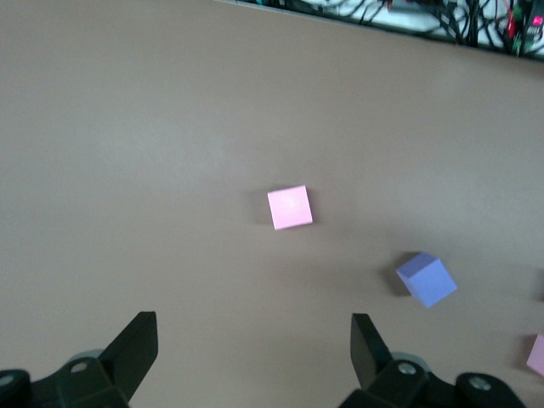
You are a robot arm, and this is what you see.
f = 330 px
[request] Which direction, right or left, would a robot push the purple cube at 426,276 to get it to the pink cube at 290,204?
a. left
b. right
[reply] a.
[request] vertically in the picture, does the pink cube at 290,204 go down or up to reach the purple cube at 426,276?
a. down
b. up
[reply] a.
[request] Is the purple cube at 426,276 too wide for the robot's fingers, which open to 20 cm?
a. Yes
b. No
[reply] b.
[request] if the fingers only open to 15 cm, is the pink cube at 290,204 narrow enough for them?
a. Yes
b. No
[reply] a.
